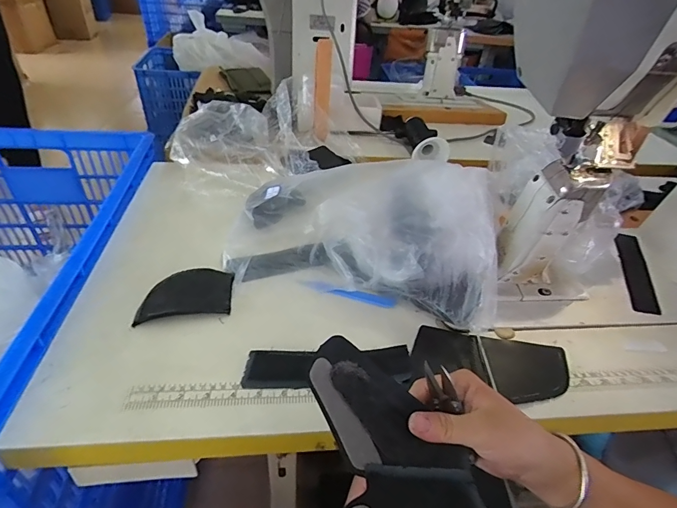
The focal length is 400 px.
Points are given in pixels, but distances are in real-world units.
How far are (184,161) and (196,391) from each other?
1.391 feet

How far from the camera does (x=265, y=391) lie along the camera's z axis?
0.411m

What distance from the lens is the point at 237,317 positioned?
0.481m

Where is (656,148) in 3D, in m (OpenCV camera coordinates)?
(0.663, -0.221, 0.838)

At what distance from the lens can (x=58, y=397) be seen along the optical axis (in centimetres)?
39.0

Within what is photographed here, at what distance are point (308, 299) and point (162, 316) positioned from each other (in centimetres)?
17.3

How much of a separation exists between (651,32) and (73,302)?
60.5cm

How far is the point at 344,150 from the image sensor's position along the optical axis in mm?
796

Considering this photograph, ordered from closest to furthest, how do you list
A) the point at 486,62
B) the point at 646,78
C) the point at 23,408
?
1. the point at 646,78
2. the point at 23,408
3. the point at 486,62

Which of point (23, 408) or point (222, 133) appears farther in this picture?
point (222, 133)

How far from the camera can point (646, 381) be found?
0.453 meters

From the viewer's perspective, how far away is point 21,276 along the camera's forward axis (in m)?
0.530

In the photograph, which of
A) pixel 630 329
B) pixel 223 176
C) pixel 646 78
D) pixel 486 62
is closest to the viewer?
pixel 646 78

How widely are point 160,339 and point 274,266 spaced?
17.1 centimetres

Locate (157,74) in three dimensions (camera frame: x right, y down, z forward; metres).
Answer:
(-0.752, -0.745, 1.672)

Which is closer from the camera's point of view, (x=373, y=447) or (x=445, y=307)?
(x=373, y=447)

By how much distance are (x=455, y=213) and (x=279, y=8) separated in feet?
2.208

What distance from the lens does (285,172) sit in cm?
67.8

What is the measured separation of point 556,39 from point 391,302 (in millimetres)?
322

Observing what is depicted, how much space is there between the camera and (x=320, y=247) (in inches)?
21.86

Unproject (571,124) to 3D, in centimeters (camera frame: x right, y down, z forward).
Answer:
(22.5, -12.5, 39.0)

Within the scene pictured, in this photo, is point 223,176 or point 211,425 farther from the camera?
point 223,176

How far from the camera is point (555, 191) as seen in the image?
1.433 ft
